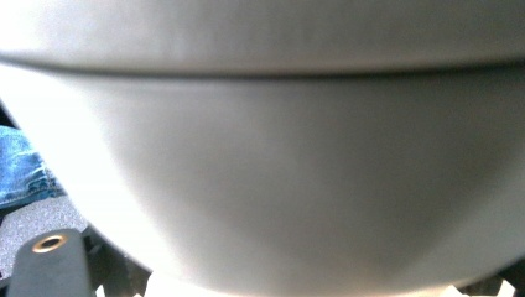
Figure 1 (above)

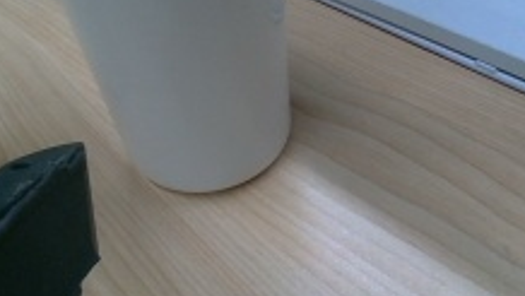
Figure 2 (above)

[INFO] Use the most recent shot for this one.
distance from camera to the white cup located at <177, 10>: 140 mm.
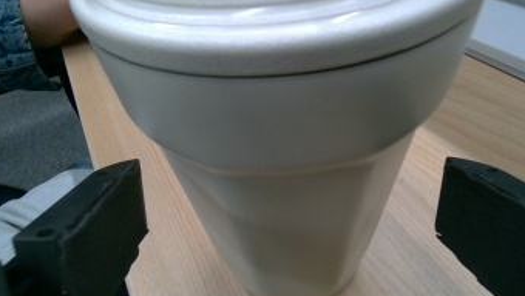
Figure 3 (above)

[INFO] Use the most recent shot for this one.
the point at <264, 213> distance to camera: 93 mm.
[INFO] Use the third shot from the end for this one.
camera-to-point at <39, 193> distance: 332 mm.
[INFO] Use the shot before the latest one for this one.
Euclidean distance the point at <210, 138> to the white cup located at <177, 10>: 49 mm.
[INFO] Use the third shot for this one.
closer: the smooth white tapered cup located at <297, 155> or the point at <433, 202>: The smooth white tapered cup located at <297, 155>.
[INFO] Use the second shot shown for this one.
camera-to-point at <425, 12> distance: 238 mm.
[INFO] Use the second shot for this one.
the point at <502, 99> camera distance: 216 mm.
